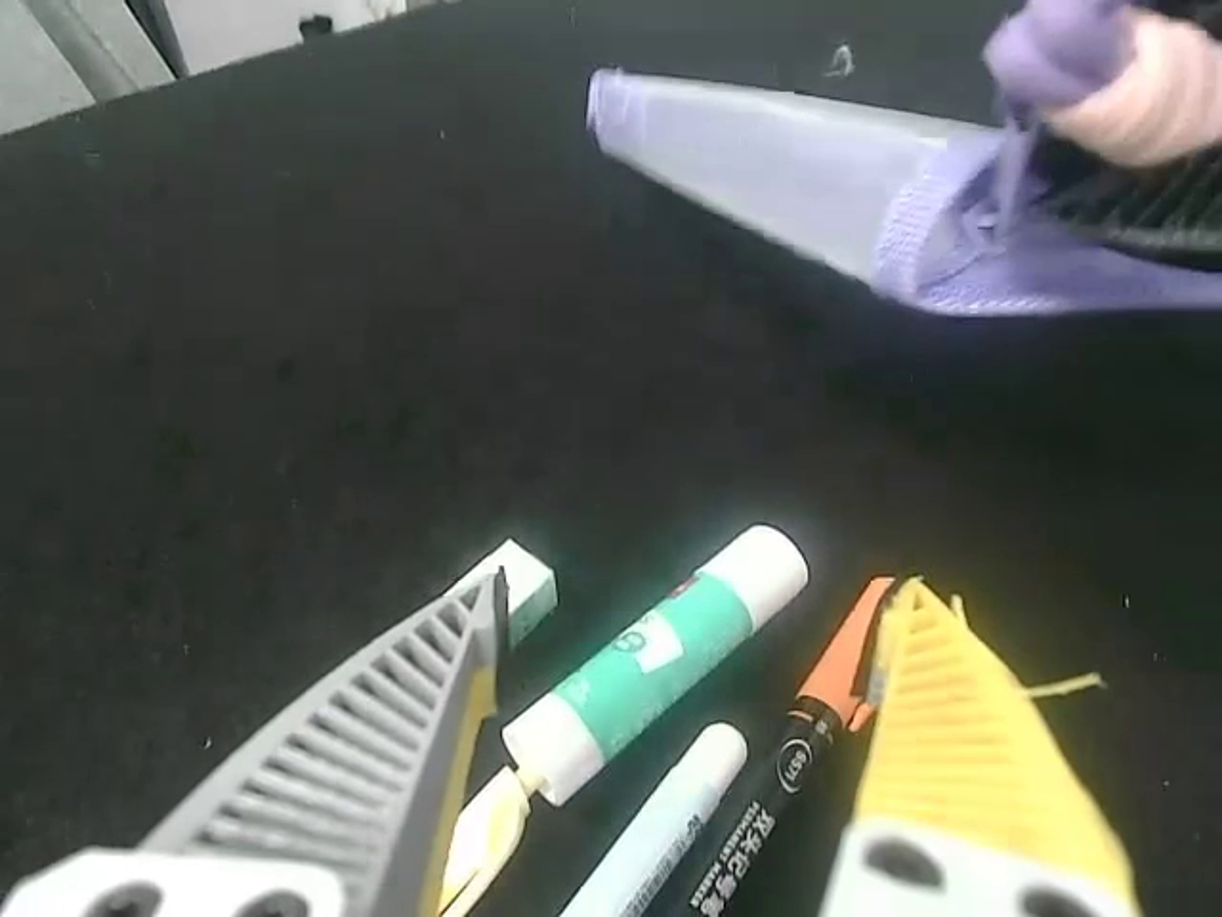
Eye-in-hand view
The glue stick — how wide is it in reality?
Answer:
0.8 inches
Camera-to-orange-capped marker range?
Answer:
7.7 inches
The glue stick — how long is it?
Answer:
3.4 inches
